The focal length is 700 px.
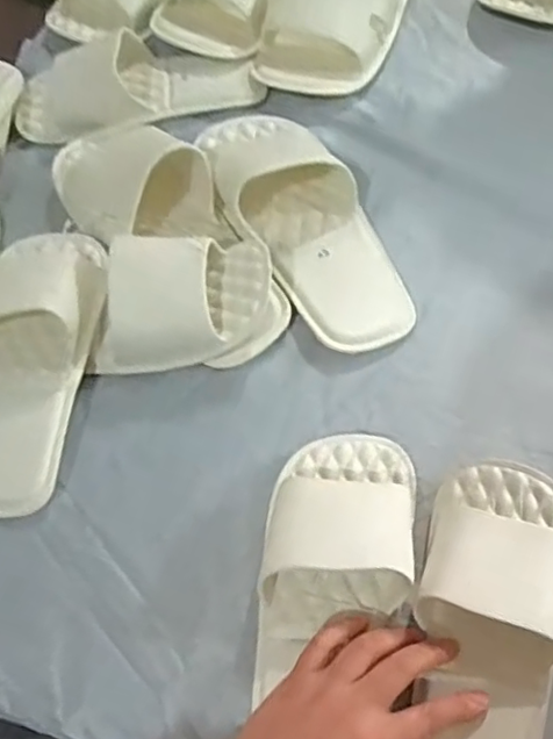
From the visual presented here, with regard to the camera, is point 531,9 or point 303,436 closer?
point 303,436

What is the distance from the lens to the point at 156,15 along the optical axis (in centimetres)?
76.8

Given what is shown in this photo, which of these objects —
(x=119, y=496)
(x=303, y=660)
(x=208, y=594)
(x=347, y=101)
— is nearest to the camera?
(x=303, y=660)

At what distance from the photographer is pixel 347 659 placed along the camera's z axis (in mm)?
387

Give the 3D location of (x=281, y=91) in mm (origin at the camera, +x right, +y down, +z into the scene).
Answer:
(10, -257, 727)

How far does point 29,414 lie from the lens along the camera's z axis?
52.5cm

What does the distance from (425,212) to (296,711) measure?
1.394ft

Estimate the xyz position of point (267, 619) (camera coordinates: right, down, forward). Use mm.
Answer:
(-6, 164, 438)

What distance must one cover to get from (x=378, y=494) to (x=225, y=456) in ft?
0.382

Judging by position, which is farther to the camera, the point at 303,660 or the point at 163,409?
the point at 163,409

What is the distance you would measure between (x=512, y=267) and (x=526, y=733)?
1.170 feet

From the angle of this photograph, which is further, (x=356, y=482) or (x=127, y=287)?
(x=127, y=287)

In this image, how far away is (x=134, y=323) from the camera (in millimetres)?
538

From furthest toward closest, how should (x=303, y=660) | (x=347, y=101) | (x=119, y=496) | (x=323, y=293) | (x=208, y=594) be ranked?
(x=347, y=101)
(x=323, y=293)
(x=119, y=496)
(x=208, y=594)
(x=303, y=660)

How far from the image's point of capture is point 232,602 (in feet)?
1.497

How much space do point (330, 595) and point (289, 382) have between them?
0.174 meters

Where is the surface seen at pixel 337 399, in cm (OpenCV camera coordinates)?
(4.8, 2.5, 53.5)

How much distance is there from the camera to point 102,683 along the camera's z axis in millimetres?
441

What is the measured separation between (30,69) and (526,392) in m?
0.579

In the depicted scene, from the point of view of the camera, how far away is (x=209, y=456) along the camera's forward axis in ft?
1.698

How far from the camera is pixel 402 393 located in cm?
52.6

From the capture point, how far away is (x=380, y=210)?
0.628 meters

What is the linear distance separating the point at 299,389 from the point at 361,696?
24.2 centimetres
